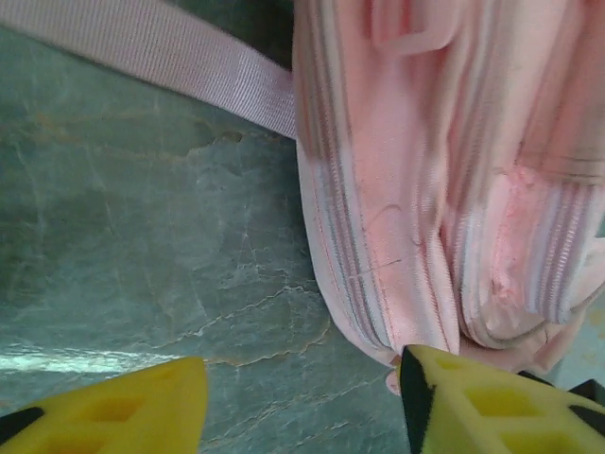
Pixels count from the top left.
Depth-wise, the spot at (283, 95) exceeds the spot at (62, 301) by 4.2 cm.
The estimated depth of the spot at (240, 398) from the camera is 18.7 cm.
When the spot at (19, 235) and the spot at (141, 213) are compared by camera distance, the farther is the spot at (141, 213).
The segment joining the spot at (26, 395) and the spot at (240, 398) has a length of 9.3 cm.
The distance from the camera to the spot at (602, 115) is 11.4 cm.
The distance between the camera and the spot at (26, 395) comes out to 12.6 cm.
